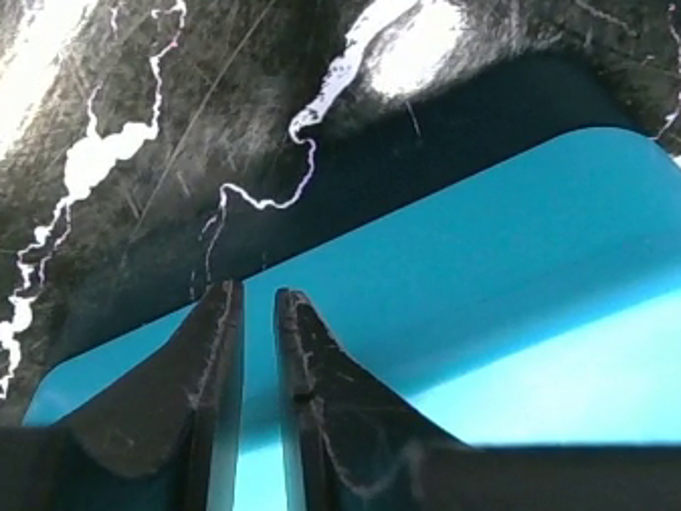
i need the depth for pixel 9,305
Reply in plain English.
The z-distance from the camera to pixel 9,305 is 8 inches.

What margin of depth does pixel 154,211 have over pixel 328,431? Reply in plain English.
From the camera, pixel 154,211 is more distant than pixel 328,431 by 4 inches.

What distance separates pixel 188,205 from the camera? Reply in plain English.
The distance from the camera to pixel 188,205 is 7 inches.

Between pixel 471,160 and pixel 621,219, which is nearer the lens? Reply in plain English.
Checking pixel 621,219 against pixel 471,160, the one with less depth is pixel 621,219.

